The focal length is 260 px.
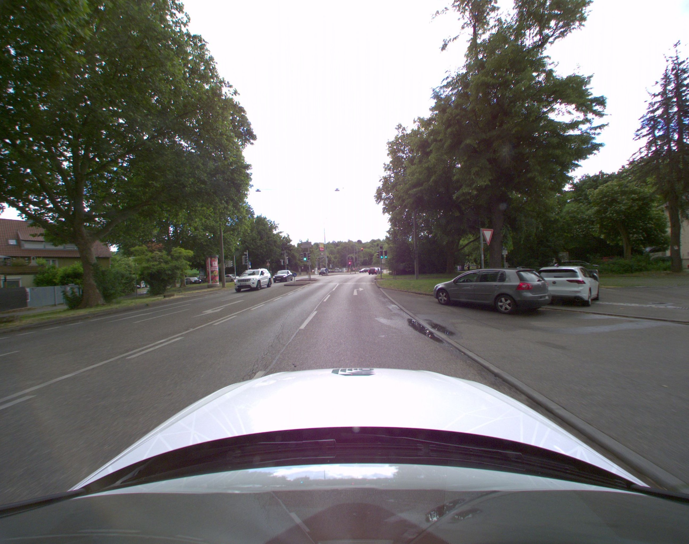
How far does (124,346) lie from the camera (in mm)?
5706

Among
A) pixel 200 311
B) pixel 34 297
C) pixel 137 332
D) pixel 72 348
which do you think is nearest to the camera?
pixel 72 348

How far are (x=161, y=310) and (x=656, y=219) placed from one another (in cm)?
3689

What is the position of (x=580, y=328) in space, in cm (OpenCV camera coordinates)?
(543, 135, 606)

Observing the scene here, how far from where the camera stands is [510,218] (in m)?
17.7

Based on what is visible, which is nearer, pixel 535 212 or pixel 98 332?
pixel 98 332

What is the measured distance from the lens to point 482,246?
11610mm

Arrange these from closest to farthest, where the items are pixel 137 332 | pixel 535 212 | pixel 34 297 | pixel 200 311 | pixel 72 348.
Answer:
1. pixel 72 348
2. pixel 137 332
3. pixel 200 311
4. pixel 535 212
5. pixel 34 297

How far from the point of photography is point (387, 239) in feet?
129

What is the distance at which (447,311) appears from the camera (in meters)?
8.90

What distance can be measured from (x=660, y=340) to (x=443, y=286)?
6.00m

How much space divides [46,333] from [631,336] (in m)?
15.5

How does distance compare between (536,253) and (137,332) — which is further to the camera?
(536,253)

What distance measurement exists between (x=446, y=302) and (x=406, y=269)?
101 feet

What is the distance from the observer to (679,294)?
10.5 meters

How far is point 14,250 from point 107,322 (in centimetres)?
4794

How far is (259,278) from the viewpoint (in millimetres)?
21429

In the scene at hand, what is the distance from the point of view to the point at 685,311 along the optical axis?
24.8 feet

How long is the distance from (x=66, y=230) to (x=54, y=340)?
17.1 meters

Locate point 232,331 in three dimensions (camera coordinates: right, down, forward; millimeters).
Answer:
(-3085, 1591, 6843)

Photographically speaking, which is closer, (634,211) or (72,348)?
(72,348)

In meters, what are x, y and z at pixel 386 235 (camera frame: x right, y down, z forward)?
(5.70, -5.21, 39.04)

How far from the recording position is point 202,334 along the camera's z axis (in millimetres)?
6564
